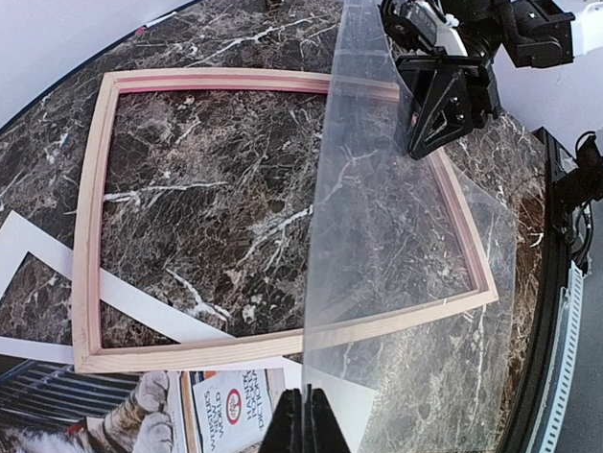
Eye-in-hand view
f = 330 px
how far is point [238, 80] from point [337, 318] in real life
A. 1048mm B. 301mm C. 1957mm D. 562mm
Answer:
B.
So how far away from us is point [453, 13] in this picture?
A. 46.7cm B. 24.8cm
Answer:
B.
